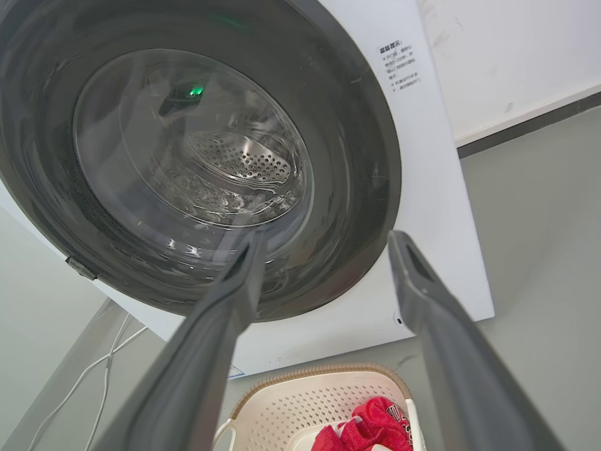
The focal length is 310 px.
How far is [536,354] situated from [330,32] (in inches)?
22.63

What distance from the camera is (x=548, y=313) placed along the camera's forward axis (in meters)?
0.518

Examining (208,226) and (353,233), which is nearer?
(353,233)

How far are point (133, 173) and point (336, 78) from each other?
0.327 m

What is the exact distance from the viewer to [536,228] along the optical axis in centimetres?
65.1

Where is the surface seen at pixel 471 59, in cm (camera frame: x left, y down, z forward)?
(-46.4, -45.2, 79.7)

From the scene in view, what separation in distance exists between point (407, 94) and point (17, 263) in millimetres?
1320

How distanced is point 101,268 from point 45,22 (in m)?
0.326

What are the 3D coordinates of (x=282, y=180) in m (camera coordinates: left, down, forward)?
(0.026, -0.066, 0.446)

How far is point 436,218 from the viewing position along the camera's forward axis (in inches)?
16.19

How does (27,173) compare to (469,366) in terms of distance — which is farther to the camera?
(27,173)

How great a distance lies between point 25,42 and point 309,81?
0.277 meters

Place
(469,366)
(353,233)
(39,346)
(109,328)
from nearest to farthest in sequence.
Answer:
1. (469,366)
2. (353,233)
3. (39,346)
4. (109,328)

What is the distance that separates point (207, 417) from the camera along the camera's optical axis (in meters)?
0.069

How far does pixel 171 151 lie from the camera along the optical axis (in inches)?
17.19

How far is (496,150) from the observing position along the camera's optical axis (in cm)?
92.0

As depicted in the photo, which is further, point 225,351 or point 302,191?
point 302,191

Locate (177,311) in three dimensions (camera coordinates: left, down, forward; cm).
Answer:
(20.3, 14.0, 52.5)

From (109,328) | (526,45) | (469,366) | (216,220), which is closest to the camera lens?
(469,366)

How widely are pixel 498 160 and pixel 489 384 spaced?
3.362ft

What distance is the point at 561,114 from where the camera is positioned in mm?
859

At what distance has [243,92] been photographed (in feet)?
1.157

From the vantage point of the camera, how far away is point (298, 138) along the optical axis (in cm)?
34.9
